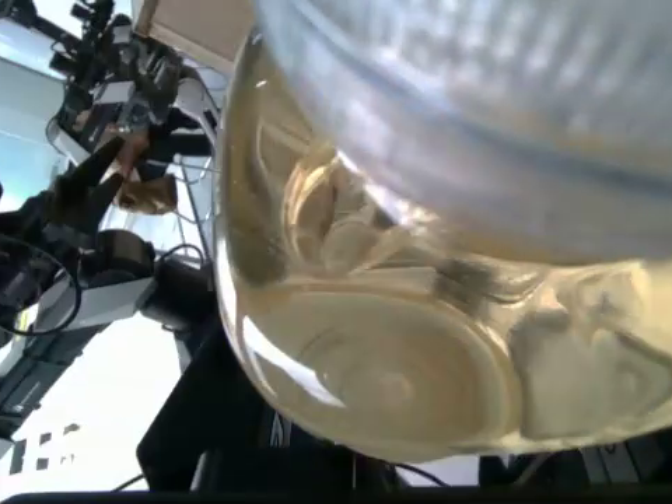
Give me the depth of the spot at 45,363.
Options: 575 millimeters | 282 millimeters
575 millimeters
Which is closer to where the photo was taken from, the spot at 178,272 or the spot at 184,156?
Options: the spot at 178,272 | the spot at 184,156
the spot at 178,272
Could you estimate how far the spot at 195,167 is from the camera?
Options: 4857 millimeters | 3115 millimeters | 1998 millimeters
3115 millimeters
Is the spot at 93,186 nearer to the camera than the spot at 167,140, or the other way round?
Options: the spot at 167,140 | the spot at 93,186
the spot at 93,186
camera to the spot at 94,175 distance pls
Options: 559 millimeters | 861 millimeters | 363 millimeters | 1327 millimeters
559 millimeters
